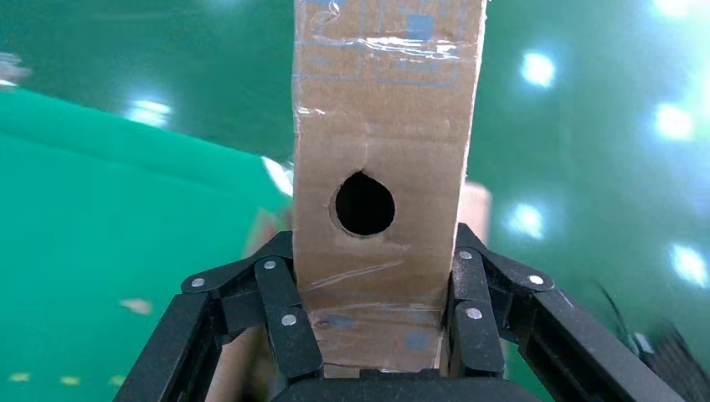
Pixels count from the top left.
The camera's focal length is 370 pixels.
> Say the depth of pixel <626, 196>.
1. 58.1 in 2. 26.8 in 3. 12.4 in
2. 26.8 in
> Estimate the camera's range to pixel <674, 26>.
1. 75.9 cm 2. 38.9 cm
1. 75.9 cm
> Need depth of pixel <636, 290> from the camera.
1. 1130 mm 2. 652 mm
2. 652 mm
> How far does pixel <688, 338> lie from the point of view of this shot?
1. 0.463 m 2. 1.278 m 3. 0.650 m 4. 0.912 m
3. 0.650 m
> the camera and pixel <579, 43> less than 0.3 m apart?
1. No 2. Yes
1. No
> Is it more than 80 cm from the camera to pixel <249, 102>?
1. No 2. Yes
1. No
